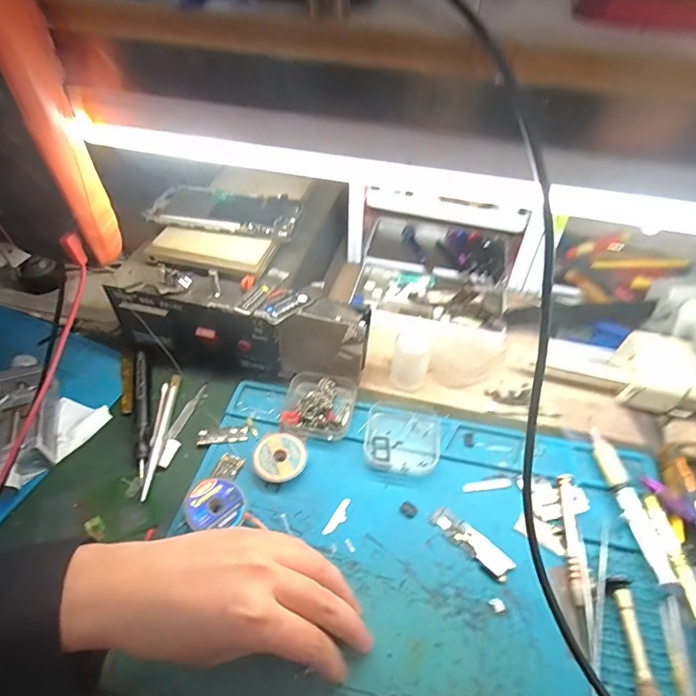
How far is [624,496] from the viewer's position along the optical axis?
0.358m

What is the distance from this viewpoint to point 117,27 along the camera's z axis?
25.9cm

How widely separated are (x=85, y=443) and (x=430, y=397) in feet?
1.046

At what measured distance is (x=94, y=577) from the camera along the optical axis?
245 millimetres

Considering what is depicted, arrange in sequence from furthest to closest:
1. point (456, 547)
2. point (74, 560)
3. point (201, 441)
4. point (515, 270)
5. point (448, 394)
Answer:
point (515, 270), point (448, 394), point (201, 441), point (456, 547), point (74, 560)

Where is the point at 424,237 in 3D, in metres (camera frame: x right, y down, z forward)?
(0.105, -0.152, 0.617)

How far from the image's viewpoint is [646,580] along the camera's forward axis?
0.321 metres

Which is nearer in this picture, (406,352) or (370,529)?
(370,529)

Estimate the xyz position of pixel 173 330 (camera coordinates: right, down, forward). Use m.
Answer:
(-0.165, -0.017, 0.425)

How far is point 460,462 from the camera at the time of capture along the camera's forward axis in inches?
15.29

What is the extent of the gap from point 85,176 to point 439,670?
0.398 m

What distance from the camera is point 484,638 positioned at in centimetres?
30.1

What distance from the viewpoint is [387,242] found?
2.079 feet

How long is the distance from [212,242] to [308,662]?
1.201ft

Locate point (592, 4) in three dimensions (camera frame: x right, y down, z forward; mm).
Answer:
(130, -183, 239)

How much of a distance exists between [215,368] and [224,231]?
0.134 meters

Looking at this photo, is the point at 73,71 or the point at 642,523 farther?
the point at 642,523

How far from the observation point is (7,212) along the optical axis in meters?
0.314

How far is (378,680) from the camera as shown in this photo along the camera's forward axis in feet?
0.929

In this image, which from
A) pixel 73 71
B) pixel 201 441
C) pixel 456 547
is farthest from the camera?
pixel 201 441

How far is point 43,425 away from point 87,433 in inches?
1.42

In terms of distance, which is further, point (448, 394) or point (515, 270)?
point (515, 270)

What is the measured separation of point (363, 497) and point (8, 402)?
1.027 ft
